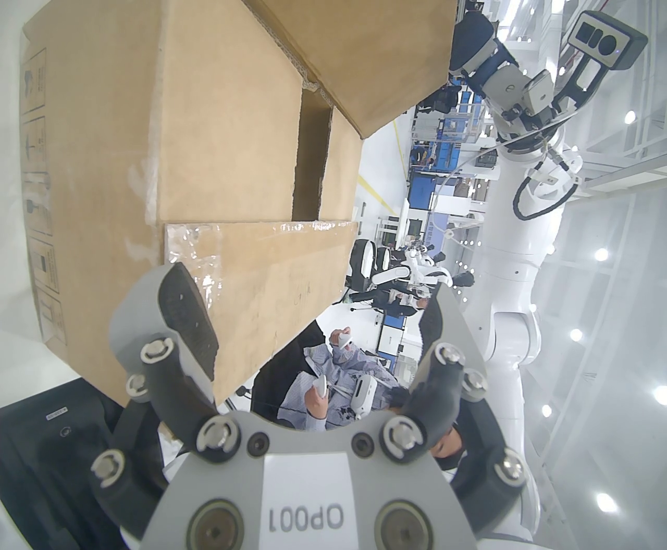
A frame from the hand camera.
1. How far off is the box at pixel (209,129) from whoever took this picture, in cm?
12.2
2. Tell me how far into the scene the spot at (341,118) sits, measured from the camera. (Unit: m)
0.270
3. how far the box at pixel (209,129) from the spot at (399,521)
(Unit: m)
0.161
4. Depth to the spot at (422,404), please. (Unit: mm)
68
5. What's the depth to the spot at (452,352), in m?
0.081
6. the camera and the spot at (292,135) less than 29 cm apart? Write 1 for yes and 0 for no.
1
